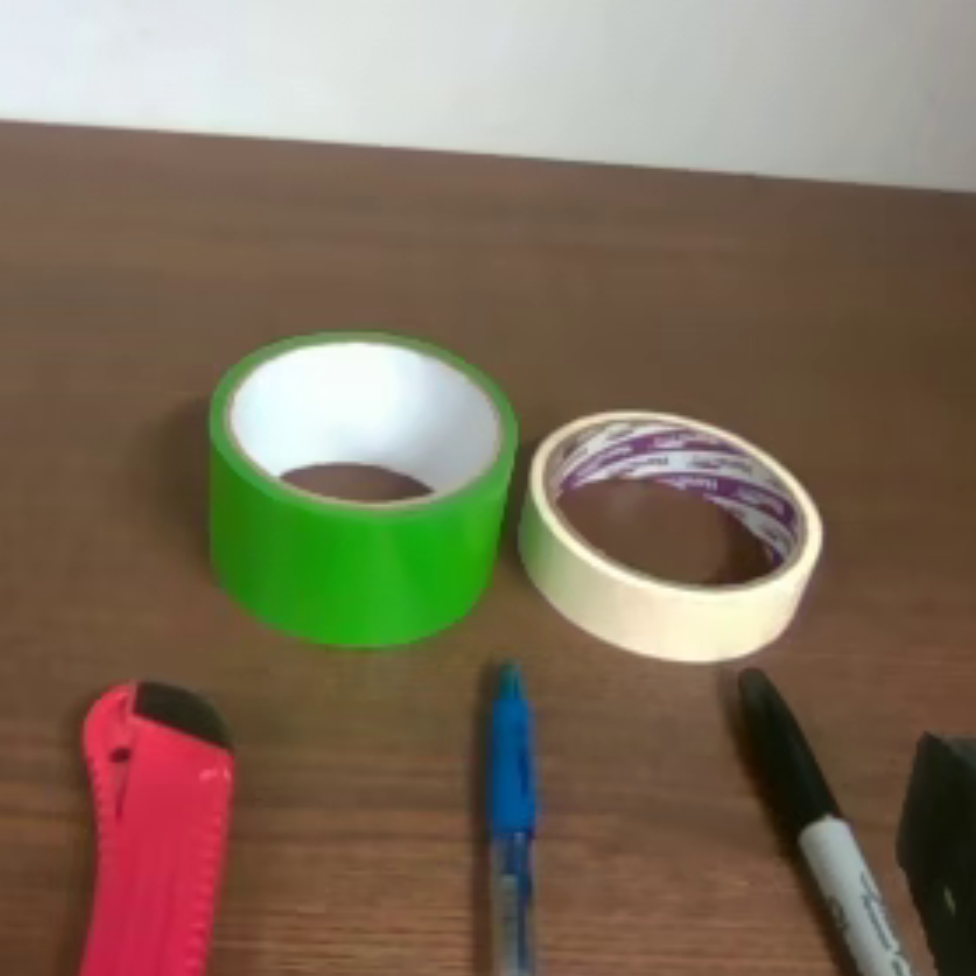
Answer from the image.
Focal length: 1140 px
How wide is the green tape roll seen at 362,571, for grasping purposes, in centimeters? My estimate is 8.1 centimeters.
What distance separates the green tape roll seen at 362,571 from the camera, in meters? Approximately 0.306 meters.
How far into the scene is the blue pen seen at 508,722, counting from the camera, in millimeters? Depth: 295 millimeters.
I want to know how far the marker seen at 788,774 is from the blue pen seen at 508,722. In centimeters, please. Just about 7.3 centimeters.
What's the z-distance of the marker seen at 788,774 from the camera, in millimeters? Close to 291 millimeters.
